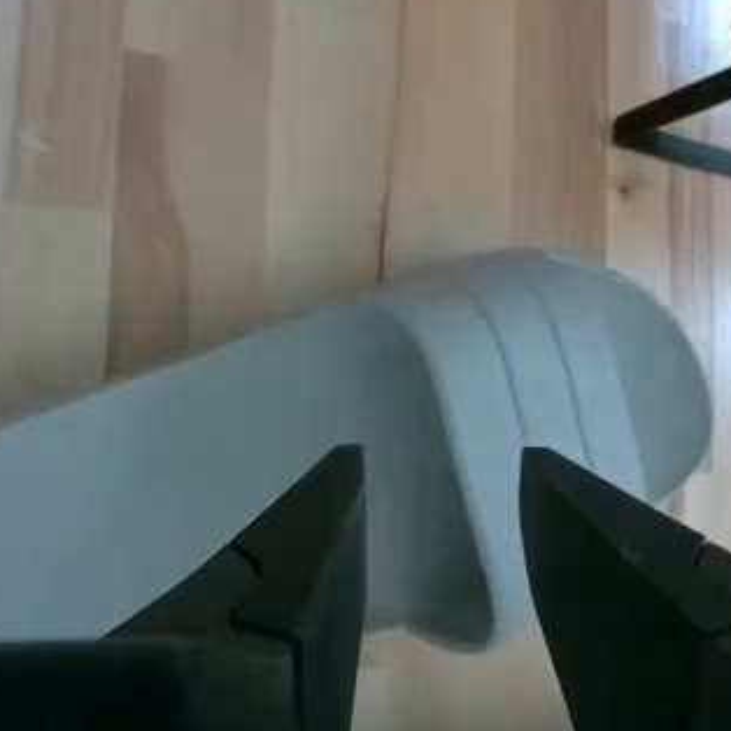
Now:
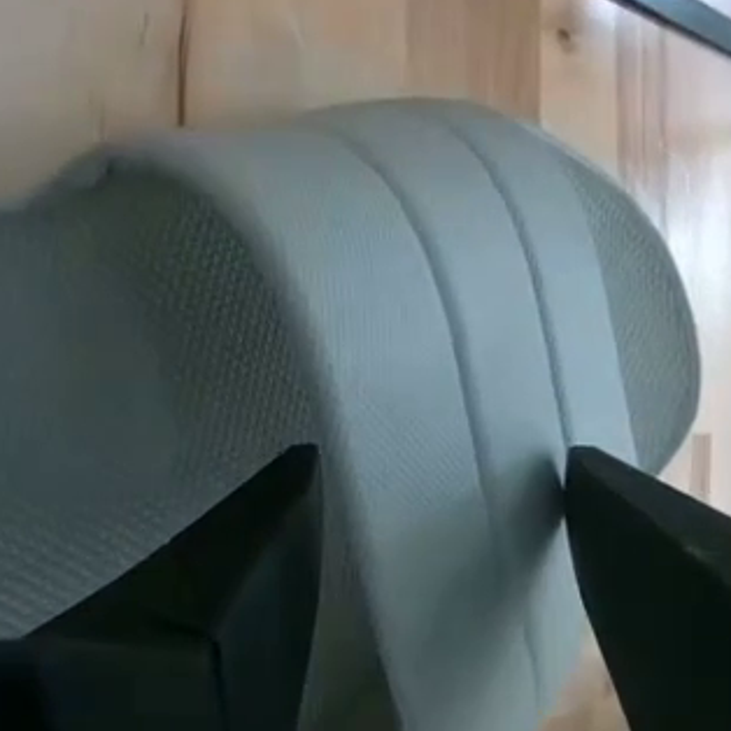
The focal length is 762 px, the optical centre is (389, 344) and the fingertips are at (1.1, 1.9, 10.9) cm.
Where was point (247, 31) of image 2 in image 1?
[419, 214]
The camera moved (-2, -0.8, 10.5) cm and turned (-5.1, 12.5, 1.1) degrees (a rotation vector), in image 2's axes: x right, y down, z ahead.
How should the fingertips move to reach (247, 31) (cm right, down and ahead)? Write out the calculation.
Match in image 1: (419, 214)
Lens distortion: small
Corrected for the turn = (419, 214) rotated by (5.1, -12.5, -1.1) degrees = (247, 141)
Disparity in y = 141 - 31 = 110 px
Pixels from centre = 141 - 344 = -203 px
Depth = (focal length * move down - pixels from centre * move ahead) / disparity = (762 * (-0.8) - (-203) * 10.5) / 110 = (-609.6 - (-2131.5)) / 110 = 1521.9 / 110 = 13.8 cm
Right of the camera = (x - centre x) * depth / focal length = (247 - 389) * 13.8 / 762 = -2.6 cm
Down from the camera = (y - centre y) * depth / focal length = (31 - 344) * 13.8 / 762 = -5.7 cm
Offset = (right, down, depth) - fingertips = (-2.6, -5.7, 13.8) - (1.1, 1.9, 10.9) = (-3.7, -7.6, 2.9) cm
Between the fingers? no
